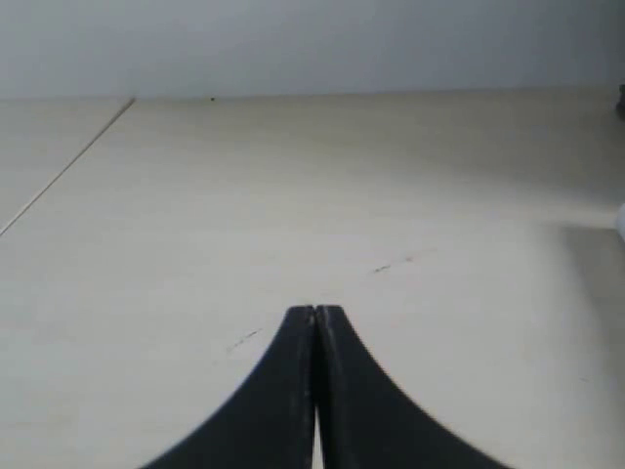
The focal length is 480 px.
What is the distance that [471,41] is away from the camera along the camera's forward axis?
1.993 feet

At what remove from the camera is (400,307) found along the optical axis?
1.131 ft

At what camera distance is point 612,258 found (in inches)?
14.59

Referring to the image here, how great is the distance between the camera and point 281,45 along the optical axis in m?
0.63

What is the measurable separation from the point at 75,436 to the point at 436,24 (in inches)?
22.15

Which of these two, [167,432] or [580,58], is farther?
[580,58]

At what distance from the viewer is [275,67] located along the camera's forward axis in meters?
0.65

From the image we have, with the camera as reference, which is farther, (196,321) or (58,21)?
(58,21)

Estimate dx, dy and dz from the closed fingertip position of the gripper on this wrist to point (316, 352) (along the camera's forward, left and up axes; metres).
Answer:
(-0.026, 0.000, 0.005)

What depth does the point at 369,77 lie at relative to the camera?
650 mm

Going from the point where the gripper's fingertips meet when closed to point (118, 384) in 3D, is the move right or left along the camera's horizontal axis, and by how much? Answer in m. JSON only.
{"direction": "left", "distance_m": 0.124}

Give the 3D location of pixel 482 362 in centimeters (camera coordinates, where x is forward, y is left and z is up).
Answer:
(30.3, -10.8, -9.4)

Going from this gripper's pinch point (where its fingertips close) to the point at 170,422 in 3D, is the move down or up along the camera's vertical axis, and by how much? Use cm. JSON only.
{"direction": "down", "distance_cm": 9.2}

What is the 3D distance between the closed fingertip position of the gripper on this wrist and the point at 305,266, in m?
0.27

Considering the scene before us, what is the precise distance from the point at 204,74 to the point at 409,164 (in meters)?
0.33

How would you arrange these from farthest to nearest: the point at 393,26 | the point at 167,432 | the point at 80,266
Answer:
the point at 393,26
the point at 80,266
the point at 167,432

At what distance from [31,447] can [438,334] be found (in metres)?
0.26

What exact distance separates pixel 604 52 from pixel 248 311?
0.55 meters

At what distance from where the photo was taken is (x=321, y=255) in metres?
0.40

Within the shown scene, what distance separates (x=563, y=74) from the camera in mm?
620

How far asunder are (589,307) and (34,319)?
1.303 feet

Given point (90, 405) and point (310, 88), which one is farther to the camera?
point (310, 88)

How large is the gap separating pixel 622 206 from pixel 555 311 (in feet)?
0.48

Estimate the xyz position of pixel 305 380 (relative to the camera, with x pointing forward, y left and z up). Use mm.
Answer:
(83, 1, -29)

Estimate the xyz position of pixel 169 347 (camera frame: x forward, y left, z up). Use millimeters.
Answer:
(331, 97, -92)

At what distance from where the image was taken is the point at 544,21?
0.58m

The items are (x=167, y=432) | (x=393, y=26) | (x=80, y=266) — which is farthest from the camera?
(x=393, y=26)
